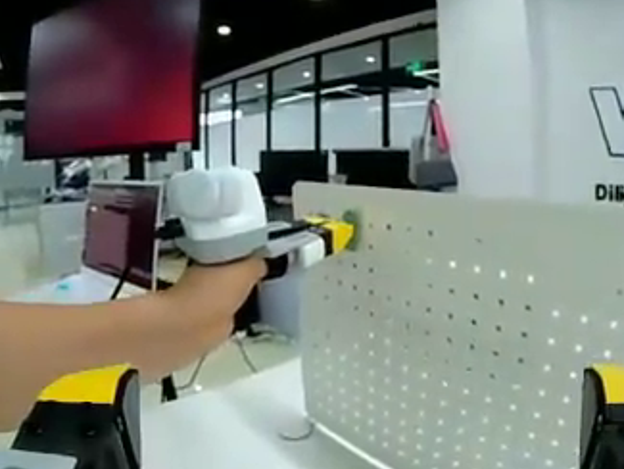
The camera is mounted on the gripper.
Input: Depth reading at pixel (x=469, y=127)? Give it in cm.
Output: I'd estimate 252cm.
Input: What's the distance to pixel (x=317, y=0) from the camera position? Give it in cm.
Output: That's 386cm.
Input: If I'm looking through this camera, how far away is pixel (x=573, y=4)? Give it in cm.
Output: Depth: 198cm.
